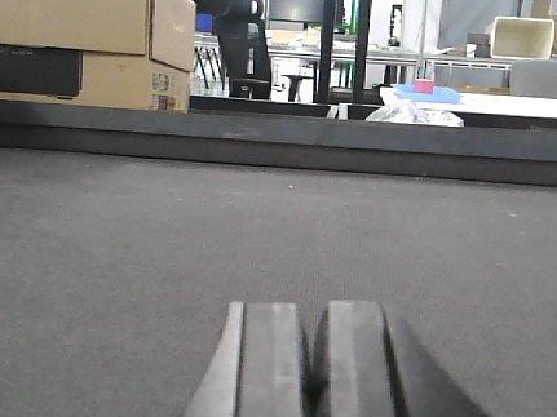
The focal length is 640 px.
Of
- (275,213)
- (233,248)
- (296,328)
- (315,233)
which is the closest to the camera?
(296,328)

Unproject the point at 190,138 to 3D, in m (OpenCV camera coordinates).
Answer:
(-0.138, -0.110, 1.016)

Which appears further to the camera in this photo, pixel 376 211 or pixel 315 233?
pixel 376 211

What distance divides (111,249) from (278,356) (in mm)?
583

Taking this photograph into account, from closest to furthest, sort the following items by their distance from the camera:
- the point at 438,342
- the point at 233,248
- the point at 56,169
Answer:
the point at 438,342
the point at 233,248
the point at 56,169

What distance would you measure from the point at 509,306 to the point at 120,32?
725mm

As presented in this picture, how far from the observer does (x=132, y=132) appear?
3.359ft

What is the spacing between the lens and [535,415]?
1.347 feet

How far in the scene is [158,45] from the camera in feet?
3.412

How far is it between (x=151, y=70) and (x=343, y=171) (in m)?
0.346

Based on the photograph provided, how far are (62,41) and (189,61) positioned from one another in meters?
0.272

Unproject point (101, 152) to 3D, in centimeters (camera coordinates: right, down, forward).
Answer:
(-28.2, -9.0, 104.4)

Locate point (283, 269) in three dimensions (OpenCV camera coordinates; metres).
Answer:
(0.005, 0.058, 0.621)

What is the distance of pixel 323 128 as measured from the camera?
3.231ft

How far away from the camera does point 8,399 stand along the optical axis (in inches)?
16.24

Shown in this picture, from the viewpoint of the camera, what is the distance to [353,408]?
3.42 inches

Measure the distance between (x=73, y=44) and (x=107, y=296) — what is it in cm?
59.5

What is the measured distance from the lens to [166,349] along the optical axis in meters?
0.473

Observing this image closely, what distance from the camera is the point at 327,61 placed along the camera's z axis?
1.920 m

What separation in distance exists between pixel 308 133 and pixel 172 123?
0.213 m

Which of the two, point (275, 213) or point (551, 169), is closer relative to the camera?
point (275, 213)

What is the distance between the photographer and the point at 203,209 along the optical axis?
793 mm

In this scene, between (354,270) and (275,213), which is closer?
(354,270)
